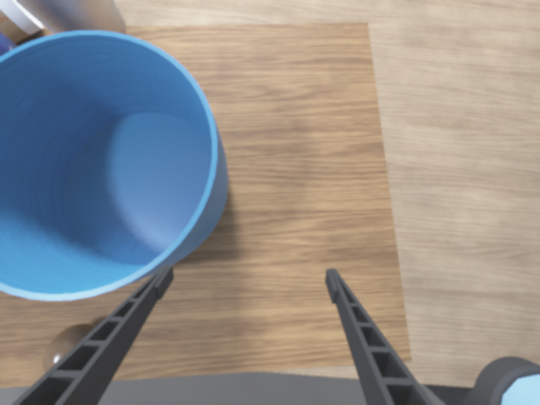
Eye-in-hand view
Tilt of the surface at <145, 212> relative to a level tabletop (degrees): 0
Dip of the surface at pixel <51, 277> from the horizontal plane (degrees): 88
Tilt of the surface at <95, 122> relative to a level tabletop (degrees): 81
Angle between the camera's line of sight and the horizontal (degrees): 81
